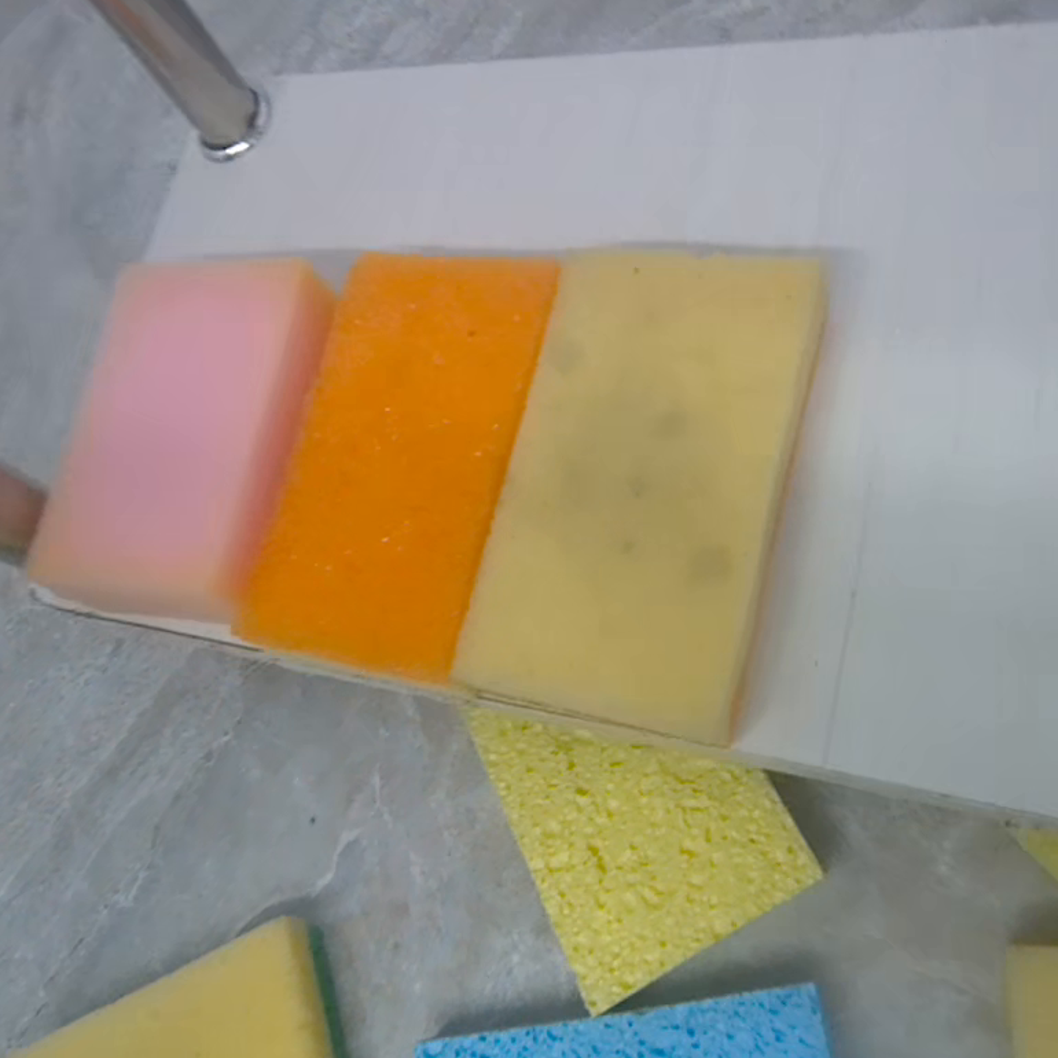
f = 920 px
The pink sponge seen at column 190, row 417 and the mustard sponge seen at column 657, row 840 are 17.9 cm apart.
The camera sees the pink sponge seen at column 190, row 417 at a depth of 27.0 cm.
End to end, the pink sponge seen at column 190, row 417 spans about 10.3 cm.
